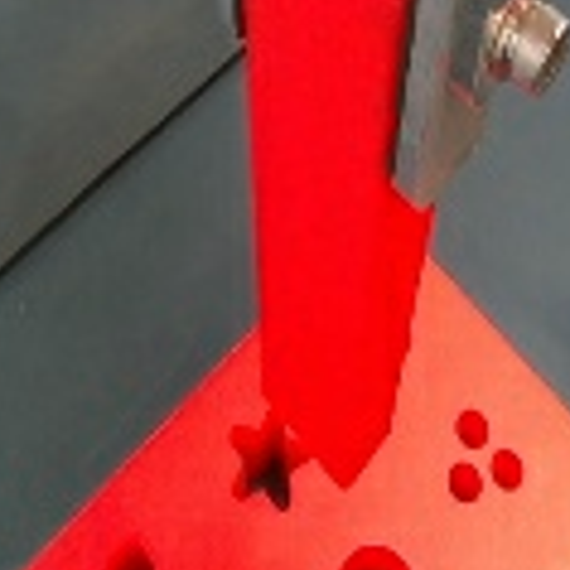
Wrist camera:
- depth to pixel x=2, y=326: 424 mm
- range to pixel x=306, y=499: 335 mm
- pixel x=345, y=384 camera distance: 198 mm
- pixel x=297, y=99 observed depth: 147 mm
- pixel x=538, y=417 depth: 349 mm
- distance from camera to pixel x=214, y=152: 470 mm
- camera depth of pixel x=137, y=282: 434 mm
